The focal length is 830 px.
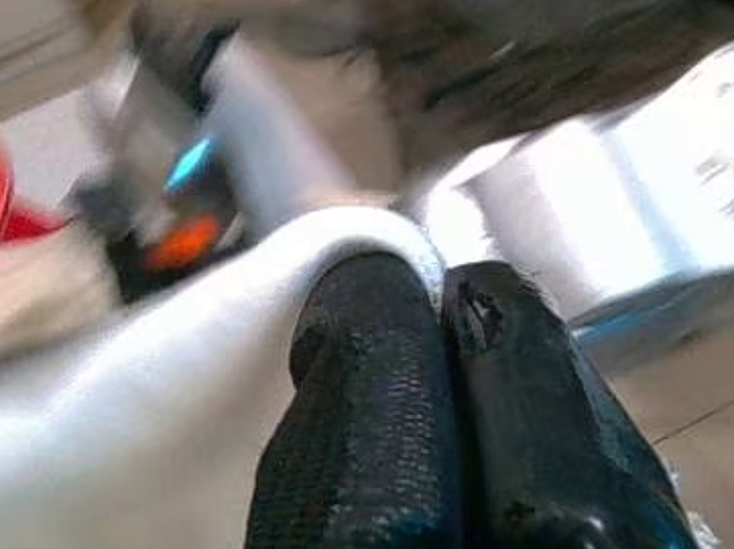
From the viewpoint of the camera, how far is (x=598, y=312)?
6.36 inches

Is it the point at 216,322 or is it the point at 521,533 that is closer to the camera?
the point at 521,533

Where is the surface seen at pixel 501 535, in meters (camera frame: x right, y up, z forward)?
(0.010, -0.019, 0.062)

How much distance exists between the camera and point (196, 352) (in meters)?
0.097

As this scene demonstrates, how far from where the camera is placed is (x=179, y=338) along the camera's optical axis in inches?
3.83

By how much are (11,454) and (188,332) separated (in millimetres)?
33

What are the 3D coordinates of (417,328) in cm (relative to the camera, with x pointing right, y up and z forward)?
(0.5, -0.5, 7.4)

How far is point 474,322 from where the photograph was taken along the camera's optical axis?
0.078 m

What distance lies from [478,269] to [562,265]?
0.083 meters

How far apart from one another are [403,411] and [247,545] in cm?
1.5

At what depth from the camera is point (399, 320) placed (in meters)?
0.074

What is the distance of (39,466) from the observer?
108 mm

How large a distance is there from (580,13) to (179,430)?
2.996 ft

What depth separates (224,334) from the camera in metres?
0.095

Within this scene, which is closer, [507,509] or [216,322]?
[507,509]

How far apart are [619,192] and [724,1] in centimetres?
73.3

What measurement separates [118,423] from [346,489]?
53mm

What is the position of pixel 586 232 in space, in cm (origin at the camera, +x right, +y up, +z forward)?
(4.4, 0.8, 16.6)

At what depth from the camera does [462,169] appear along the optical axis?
187 millimetres

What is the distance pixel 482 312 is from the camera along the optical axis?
0.257ft
